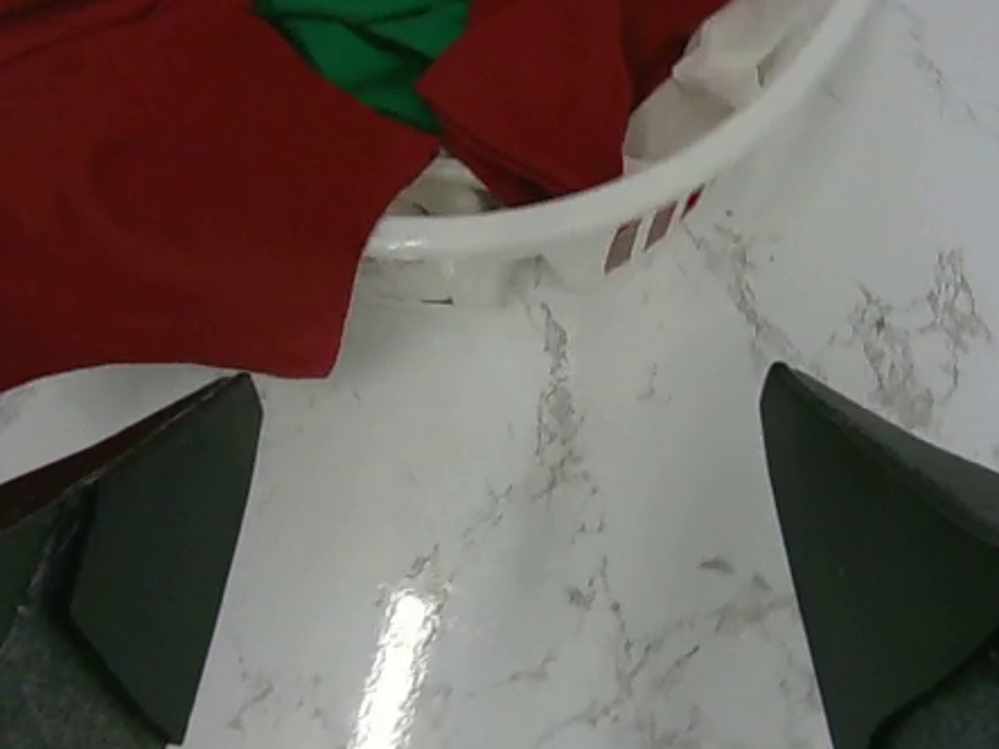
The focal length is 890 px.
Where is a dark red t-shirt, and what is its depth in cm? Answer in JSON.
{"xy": [77, 125], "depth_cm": 27.8}
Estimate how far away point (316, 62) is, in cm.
32.5
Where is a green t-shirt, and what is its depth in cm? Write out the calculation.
Pixel: (364, 21)
Opposite edges: (258, 3), (437, 56)
Apparent size = √((437 - 258)² + (56 - 3)²) = 187 px
Actual size ≈ 6.8 cm
Depth = focal length × actual size / apparent size = 890 × 6.8 / 187 = 32.4 cm
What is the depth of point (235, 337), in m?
0.351
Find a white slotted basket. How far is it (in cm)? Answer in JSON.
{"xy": [526, 224], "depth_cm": 27.1}
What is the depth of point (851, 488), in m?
0.110
